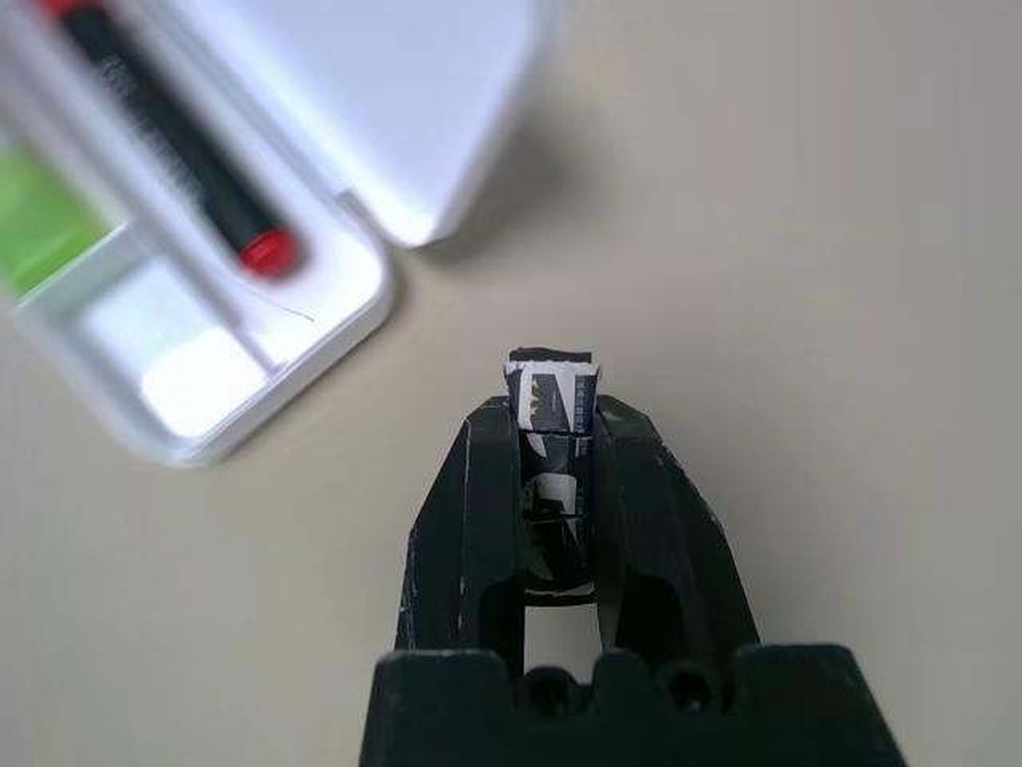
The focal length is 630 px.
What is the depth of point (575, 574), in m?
0.110
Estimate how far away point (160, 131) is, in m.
0.181
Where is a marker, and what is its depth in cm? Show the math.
Position in the image: (203, 176)
Edges: (148, 148), (186, 116)
Size in the image = √((186 - 148)² + (148 - 116)²) = 50 px
Actual size ≈ 1.5 cm
Depth = focal length × actual size / size in the image = 630 × 1.5 / 50 = 18.9 cm
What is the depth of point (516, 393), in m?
0.115
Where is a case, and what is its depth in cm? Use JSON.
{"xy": [368, 115], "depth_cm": 17.0}
